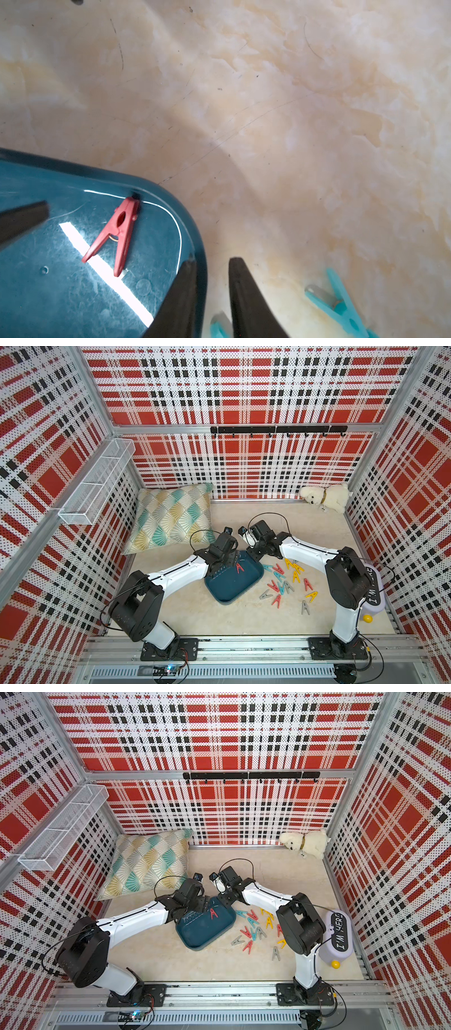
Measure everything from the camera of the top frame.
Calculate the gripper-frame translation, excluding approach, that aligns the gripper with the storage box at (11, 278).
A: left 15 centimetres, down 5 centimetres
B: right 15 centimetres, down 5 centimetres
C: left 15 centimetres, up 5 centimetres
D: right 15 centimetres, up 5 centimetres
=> A
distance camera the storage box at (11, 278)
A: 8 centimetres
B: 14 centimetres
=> B
